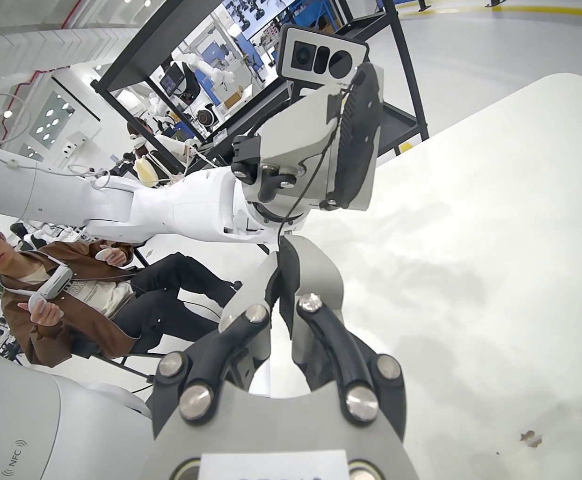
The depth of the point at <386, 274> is 12 in.
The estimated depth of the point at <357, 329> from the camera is 11 in.
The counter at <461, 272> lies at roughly 10 in from the camera.
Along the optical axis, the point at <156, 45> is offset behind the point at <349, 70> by 17 in.
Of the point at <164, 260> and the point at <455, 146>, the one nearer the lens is the point at <455, 146>.
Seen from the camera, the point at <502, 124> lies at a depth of 13 in.
